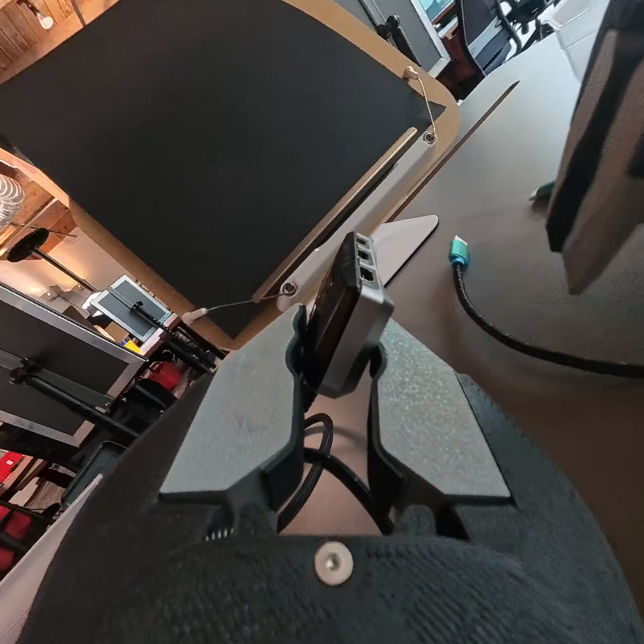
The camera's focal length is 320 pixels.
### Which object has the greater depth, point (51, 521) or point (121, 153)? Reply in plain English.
Point (51, 521) is the more distant one.

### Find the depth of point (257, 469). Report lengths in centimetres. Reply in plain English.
Depth: 6.6cm.

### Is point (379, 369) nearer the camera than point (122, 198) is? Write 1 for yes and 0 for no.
1

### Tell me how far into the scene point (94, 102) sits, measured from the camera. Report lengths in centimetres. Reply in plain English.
Estimated at 35.5cm.

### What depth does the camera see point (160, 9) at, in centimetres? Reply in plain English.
Estimated at 40.3cm.

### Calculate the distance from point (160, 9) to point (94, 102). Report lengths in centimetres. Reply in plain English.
~15.1cm

